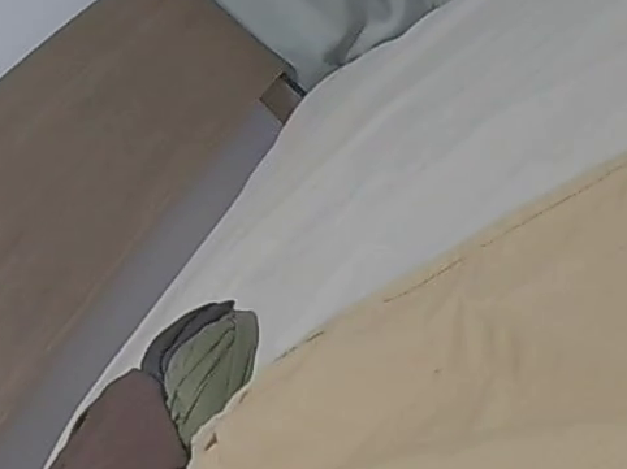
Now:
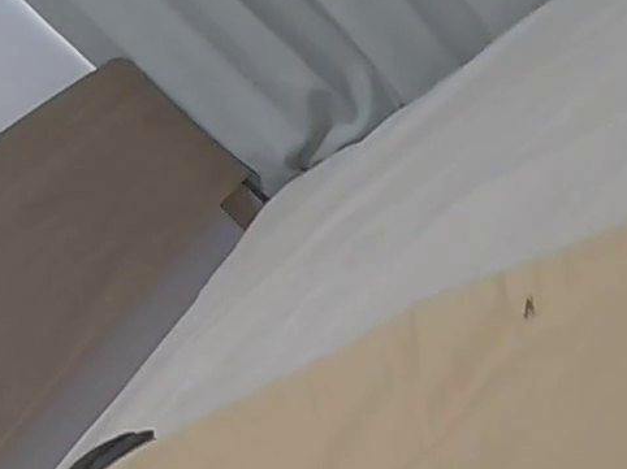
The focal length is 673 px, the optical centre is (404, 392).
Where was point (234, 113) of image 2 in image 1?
[273, 10]
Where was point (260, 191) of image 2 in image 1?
[298, 85]
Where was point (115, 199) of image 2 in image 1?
[162, 94]
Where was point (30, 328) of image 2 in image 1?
[92, 216]
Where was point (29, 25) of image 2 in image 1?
out of view
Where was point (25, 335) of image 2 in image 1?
[88, 223]
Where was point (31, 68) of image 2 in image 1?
out of view
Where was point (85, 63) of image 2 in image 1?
out of view
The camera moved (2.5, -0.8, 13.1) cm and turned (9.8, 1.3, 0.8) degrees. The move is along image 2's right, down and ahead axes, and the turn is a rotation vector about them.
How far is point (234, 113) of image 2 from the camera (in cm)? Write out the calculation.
In image 1: (273, 10)
Lens distortion: too large to triangulate
Estimated depth ≈ 125.6 cm
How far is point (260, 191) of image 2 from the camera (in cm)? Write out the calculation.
In image 1: (298, 85)
Lens distortion: too large to triangulate
Estimated depth ≈ 140.5 cm
